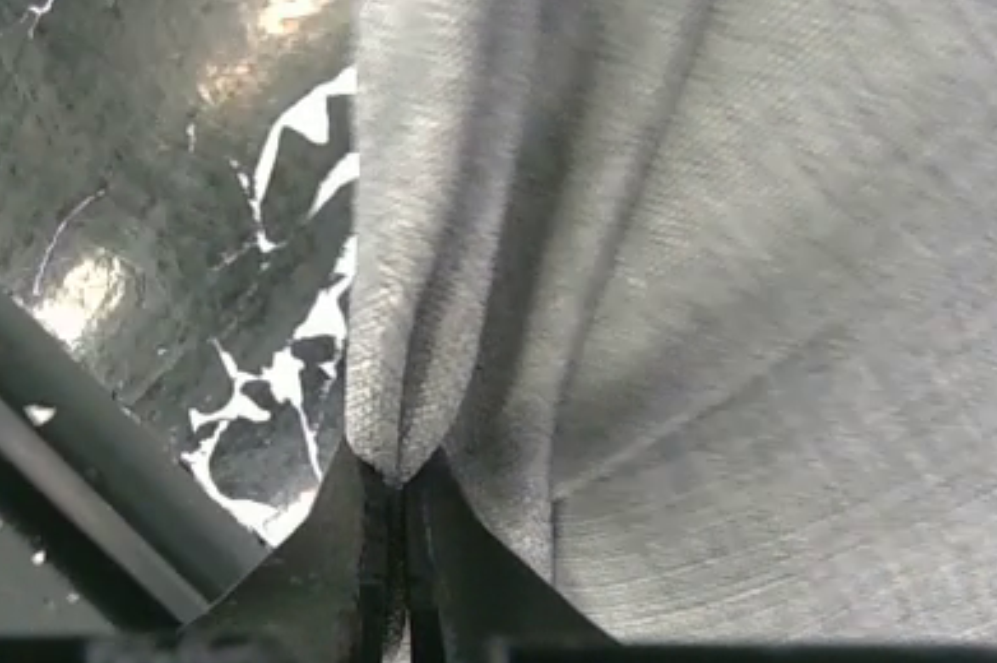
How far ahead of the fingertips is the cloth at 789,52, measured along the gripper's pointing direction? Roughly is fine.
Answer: 2 centimeters
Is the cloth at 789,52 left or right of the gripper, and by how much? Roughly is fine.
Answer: Right by 5 centimeters
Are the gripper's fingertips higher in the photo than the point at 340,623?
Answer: Yes
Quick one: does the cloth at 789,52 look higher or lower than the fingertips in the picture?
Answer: Higher
